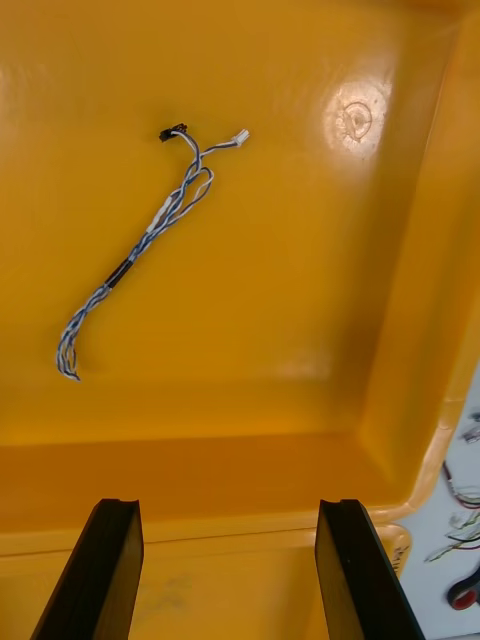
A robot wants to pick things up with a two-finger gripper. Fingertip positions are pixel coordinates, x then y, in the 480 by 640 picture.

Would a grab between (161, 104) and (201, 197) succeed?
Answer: No

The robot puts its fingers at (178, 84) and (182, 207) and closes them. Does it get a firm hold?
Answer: No

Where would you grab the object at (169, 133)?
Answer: [[143, 167], [221, 140]]

